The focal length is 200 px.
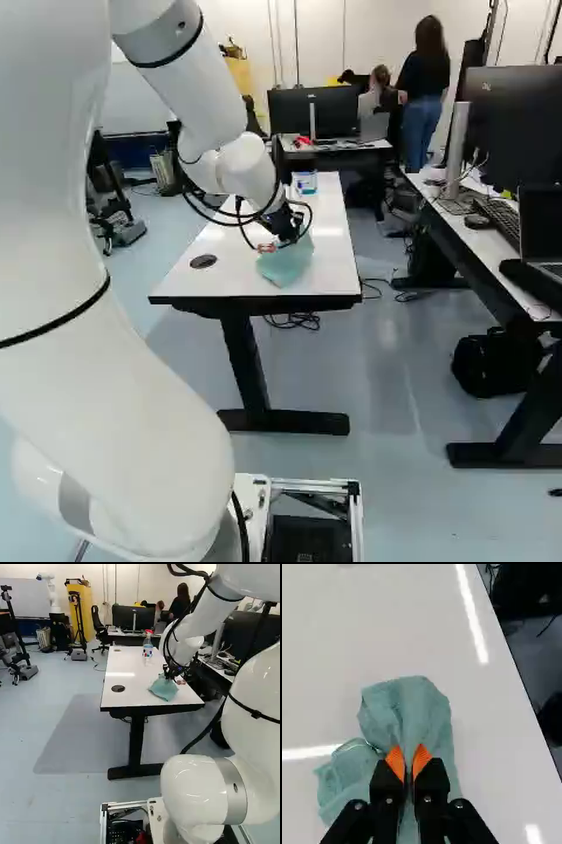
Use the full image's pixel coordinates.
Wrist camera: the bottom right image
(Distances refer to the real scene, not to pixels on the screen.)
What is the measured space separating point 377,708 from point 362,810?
0.105m

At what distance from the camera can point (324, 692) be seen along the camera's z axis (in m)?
0.300

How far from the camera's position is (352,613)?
0.363 m

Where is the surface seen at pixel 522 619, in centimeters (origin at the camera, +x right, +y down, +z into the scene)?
(65.9, -55.7, 143.7)

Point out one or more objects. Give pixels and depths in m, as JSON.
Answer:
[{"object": "green towel", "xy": [408, 708], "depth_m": 0.202}]

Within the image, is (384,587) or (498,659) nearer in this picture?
(498,659)

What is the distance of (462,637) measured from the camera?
356mm

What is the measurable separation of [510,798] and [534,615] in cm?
151.2

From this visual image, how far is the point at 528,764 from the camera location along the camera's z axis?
27.9 centimetres

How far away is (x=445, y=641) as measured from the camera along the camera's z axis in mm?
351

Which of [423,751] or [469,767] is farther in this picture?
[469,767]

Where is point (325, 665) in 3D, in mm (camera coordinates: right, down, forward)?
(-153, -61, 319)

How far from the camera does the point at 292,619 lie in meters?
0.350

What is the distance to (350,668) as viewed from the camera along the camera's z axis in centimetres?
32.0

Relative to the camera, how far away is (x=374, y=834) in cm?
10.1

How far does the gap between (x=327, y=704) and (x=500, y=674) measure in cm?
26.9

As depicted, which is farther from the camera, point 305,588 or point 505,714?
point 305,588

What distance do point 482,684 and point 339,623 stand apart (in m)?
0.261
